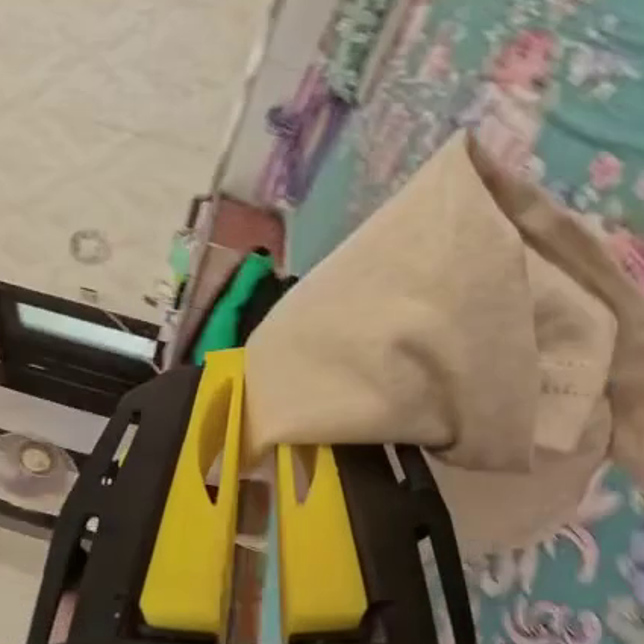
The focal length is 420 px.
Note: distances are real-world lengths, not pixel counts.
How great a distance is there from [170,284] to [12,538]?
2.023 m

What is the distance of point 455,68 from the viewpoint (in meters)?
0.706

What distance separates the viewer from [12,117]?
52.62 inches

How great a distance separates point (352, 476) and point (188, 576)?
0.120 ft

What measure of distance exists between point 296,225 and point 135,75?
820 millimetres

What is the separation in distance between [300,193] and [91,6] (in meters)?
1.027

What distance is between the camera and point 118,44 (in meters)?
1.235

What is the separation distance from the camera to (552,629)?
263 mm

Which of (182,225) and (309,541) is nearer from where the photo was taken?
(309,541)

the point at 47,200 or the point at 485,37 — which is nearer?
the point at 485,37

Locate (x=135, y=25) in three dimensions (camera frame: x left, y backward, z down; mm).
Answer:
(593, -1198, -1058)

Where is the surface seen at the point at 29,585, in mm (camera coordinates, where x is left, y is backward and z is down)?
(1797, -1923, 1662)

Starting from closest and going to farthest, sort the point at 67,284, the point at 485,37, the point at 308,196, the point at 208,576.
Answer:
the point at 208,576
the point at 485,37
the point at 308,196
the point at 67,284

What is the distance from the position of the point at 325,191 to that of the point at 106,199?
40.33 inches

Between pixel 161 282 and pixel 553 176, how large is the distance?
1.919 meters

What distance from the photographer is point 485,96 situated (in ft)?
1.966

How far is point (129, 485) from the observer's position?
0.070 m

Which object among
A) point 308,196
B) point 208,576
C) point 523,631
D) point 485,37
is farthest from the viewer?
point 308,196

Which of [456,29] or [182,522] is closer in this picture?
[182,522]

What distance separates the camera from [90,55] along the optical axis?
1.238 meters

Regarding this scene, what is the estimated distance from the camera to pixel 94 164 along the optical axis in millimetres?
1551

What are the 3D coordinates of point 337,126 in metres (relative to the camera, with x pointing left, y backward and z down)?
(-0.067, -1.375, -0.658)

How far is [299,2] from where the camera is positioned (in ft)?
3.937
